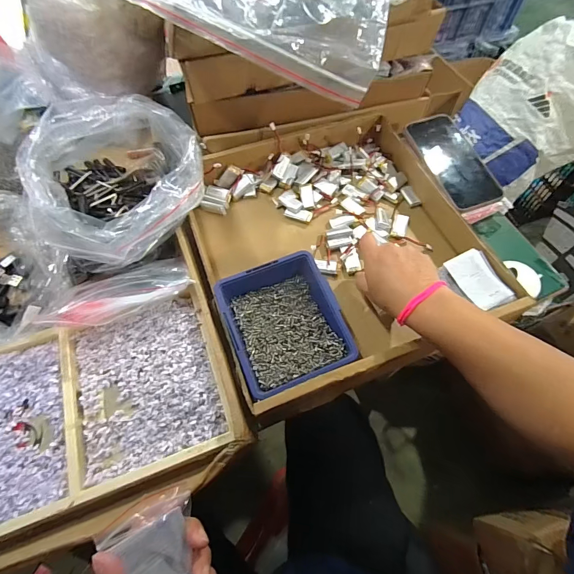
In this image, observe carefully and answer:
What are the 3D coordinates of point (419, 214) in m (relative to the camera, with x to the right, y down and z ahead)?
(0.202, -0.111, 0.514)

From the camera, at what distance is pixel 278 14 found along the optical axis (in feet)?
1.265

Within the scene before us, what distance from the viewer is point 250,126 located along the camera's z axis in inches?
21.25

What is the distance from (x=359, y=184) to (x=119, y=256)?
35.9 centimetres

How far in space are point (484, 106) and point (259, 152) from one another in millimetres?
871

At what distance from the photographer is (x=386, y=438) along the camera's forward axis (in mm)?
1047

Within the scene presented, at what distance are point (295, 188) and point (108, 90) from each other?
341mm

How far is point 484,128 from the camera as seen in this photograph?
1.024 meters

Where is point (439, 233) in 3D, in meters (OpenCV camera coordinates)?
(0.224, -0.079, 0.496)

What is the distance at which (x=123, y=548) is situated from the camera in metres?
0.238

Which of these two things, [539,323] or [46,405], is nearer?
[46,405]

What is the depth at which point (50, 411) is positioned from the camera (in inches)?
14.80

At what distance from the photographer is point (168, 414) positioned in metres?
0.364

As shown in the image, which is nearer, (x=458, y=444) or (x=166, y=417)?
(x=166, y=417)

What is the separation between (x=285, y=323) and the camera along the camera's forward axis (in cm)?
40.7

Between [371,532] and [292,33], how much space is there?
63.4 cm

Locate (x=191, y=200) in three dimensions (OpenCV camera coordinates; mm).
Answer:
(-120, -109, 424)

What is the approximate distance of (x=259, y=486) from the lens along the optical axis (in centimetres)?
101.5

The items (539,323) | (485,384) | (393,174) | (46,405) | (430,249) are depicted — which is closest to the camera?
(485,384)

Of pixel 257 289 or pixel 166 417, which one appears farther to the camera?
pixel 257 289

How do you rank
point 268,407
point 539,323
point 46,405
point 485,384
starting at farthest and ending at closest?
point 539,323, point 46,405, point 268,407, point 485,384

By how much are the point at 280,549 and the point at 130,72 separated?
31.19 inches

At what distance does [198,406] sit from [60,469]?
5.80 inches
